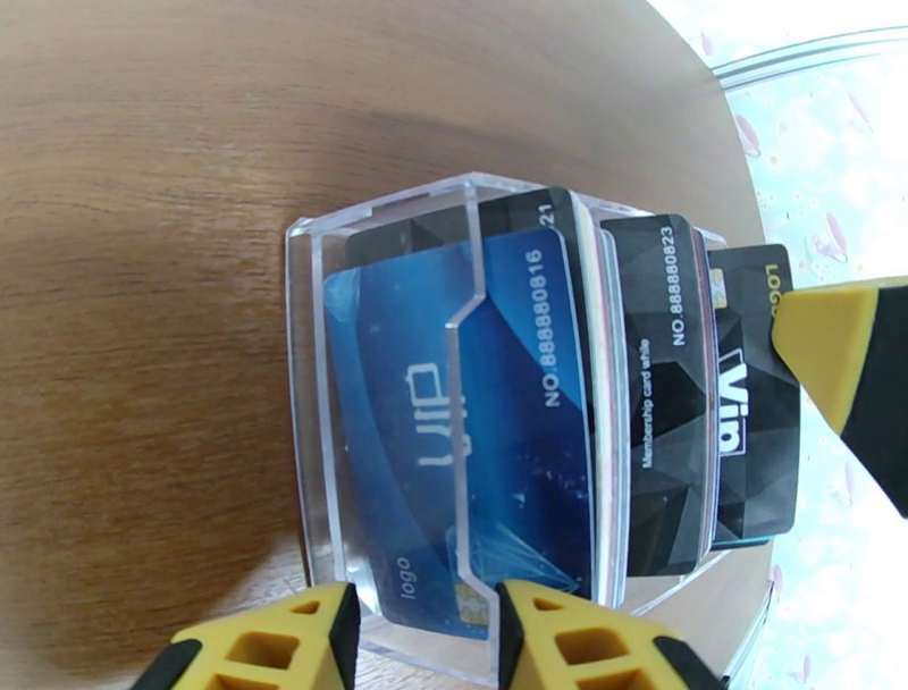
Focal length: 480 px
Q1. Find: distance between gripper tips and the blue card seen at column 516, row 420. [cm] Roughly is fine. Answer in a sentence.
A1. The Euclidean distance from the gripper fingertips to the blue card seen at column 516, row 420 is 4 cm.

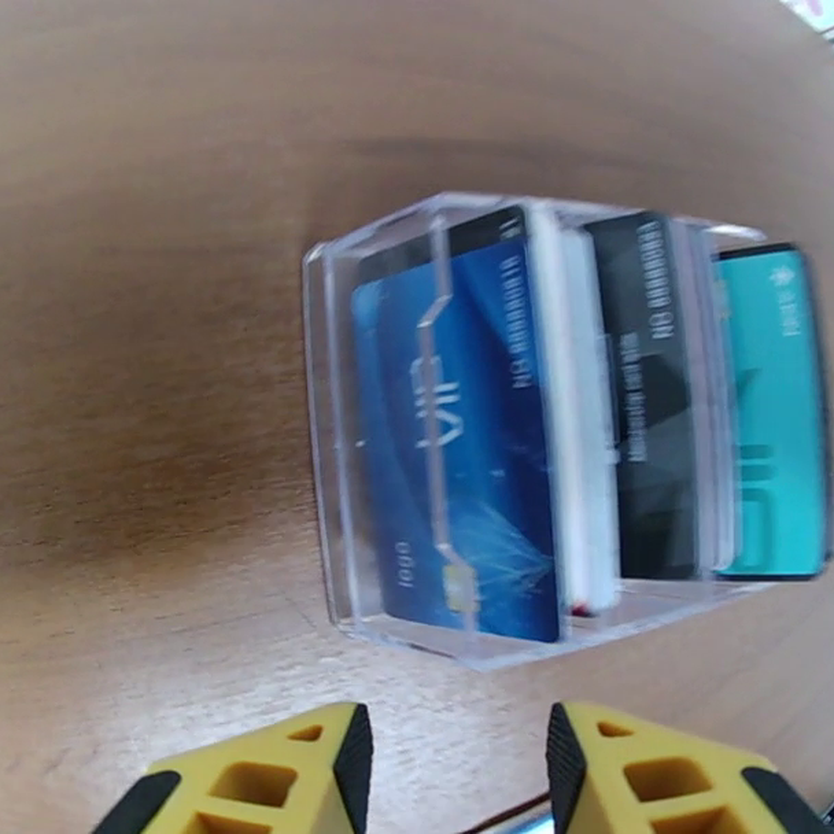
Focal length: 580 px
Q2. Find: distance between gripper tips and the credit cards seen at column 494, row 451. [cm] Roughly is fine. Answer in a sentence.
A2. The Euclidean distance from the gripper fingertips to the credit cards seen at column 494, row 451 is 5 cm.

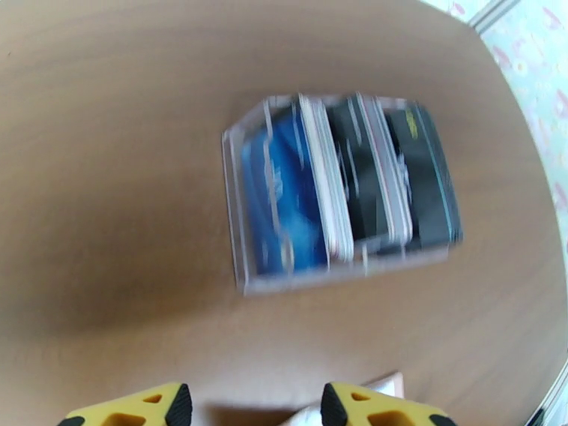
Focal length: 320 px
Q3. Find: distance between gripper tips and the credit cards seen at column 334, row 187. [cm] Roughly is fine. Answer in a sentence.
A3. The Euclidean distance from the gripper fingertips to the credit cards seen at column 334, row 187 is 10 cm.

